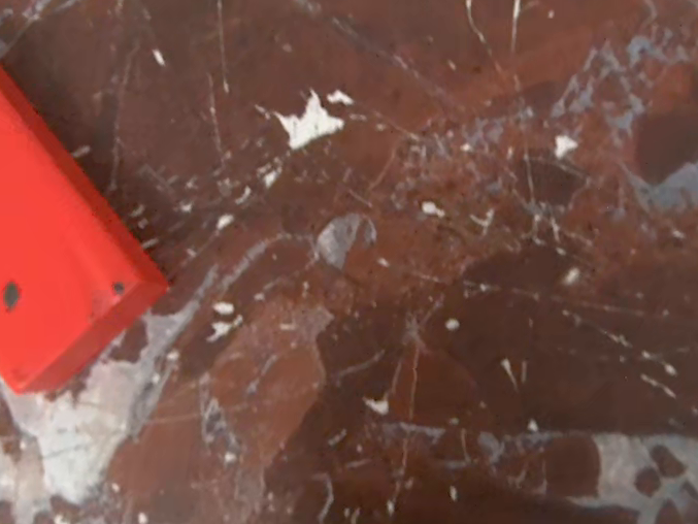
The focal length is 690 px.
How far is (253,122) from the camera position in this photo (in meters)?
0.15

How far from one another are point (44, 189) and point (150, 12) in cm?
4.1

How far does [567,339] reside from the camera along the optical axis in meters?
0.14

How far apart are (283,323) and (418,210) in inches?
1.35

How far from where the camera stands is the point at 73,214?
132 mm

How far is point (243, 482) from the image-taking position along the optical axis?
0.14m

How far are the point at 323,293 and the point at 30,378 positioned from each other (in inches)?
2.10

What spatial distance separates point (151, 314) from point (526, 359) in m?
0.07

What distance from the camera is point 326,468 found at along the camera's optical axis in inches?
5.46

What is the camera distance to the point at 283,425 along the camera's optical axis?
5.52 inches

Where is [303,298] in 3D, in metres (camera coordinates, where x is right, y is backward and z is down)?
(-0.008, -0.142, 0.007)

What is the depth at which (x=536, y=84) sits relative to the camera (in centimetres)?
14.1

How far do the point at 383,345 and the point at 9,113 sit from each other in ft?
0.26

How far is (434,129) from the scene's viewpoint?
0.14 meters

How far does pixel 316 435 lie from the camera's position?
139 mm

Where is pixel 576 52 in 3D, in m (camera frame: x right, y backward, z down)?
(0.048, -0.141, -0.041)

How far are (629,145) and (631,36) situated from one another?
0.071 feet

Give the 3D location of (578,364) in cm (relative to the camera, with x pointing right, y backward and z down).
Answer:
(4.7, -13.6, 1.9)
